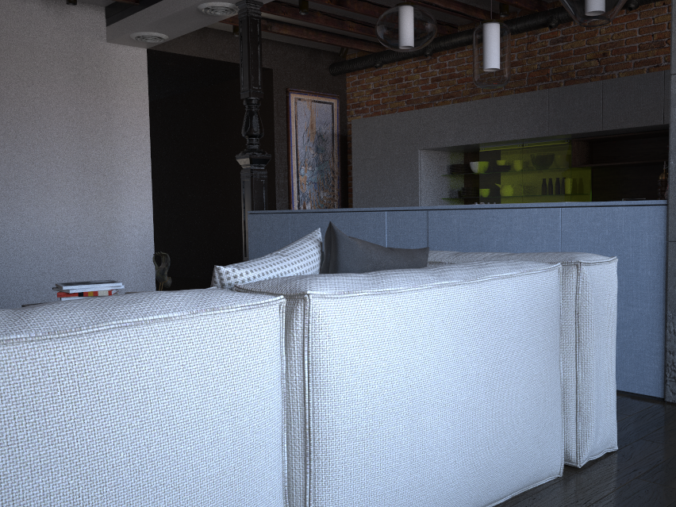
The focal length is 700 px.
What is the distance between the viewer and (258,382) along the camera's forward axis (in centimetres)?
133

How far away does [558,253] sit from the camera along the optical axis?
228 cm

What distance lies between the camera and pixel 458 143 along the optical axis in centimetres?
648

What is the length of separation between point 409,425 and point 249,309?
1.62 ft

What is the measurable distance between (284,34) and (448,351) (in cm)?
596

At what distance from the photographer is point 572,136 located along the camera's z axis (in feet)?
19.3

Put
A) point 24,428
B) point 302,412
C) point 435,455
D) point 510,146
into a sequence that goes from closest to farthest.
point 24,428, point 302,412, point 435,455, point 510,146

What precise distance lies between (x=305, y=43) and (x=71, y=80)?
8.94 ft

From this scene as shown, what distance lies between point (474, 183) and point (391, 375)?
5.91 metres

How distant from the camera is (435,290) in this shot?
171cm

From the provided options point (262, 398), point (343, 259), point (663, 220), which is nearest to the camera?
point (262, 398)

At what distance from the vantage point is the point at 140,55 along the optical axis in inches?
265

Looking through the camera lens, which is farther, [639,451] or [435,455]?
[639,451]

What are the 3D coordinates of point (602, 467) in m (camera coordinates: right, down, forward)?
(0.83, 0.67, 2.18)

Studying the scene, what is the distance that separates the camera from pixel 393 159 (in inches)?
279

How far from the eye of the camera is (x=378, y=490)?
152cm

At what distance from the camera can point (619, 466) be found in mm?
2192

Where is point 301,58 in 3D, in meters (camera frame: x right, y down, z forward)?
(-0.42, -2.22, 8.06)

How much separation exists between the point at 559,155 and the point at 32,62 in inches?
181

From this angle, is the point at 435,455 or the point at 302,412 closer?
the point at 302,412

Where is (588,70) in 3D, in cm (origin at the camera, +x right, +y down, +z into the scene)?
(223, -163, 626)

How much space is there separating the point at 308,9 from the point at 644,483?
5.00 m

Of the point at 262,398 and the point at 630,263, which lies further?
the point at 630,263
